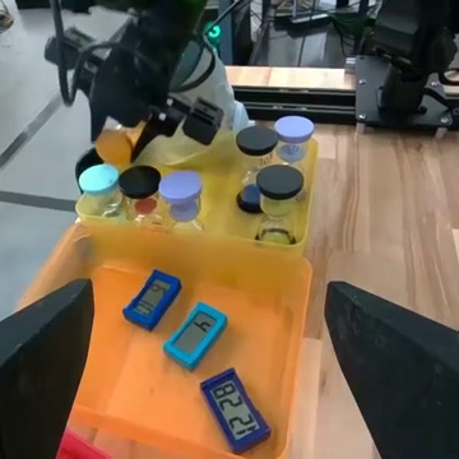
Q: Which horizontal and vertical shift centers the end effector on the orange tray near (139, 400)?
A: 47mm left / 214mm down
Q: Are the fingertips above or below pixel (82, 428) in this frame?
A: above
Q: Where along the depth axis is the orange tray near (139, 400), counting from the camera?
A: 372mm
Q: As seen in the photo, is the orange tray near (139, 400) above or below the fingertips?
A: below
